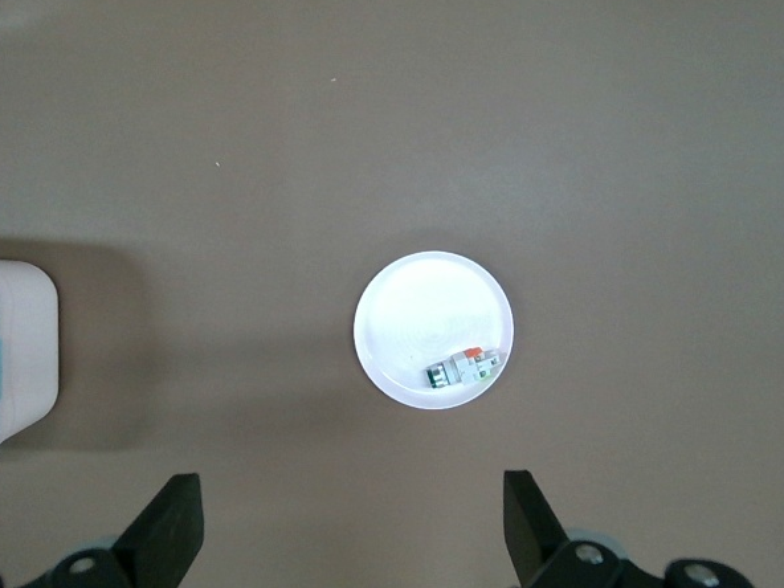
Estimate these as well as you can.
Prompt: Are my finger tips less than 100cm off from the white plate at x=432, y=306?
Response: Yes

